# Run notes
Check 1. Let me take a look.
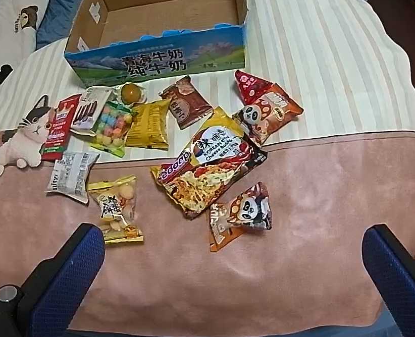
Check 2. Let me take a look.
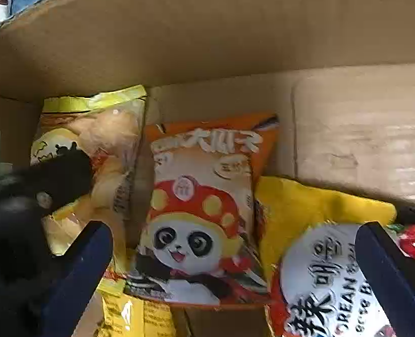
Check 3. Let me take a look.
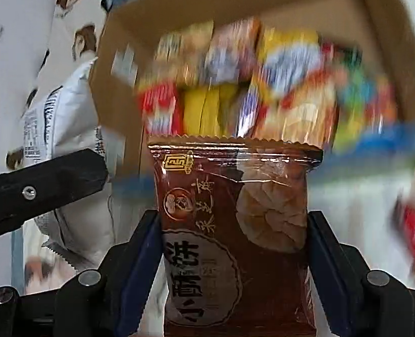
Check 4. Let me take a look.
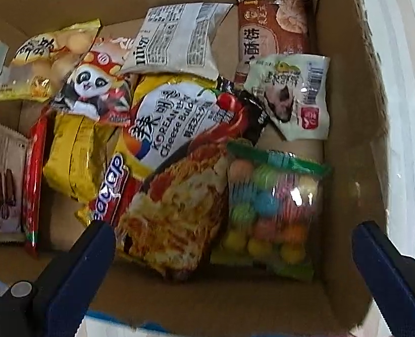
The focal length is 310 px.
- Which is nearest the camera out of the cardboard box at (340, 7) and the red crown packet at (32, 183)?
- the cardboard box
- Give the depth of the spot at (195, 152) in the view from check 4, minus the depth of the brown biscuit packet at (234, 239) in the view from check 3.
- 12.9 cm
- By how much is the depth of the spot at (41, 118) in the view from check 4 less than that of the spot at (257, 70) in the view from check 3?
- 5.0 cm
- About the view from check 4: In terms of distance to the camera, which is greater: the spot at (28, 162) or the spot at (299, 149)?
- the spot at (28, 162)
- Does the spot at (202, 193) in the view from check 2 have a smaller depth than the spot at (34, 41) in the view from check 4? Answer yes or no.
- yes
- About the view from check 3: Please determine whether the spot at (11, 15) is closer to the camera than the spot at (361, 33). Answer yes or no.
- no
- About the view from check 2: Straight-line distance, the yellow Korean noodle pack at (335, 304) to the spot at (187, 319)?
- 9.7 cm
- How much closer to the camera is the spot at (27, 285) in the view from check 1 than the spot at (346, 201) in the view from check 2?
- 7.3 cm
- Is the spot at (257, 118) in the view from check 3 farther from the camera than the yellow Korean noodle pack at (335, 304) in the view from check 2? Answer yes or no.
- yes
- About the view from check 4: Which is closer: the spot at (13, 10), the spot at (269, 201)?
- the spot at (269, 201)
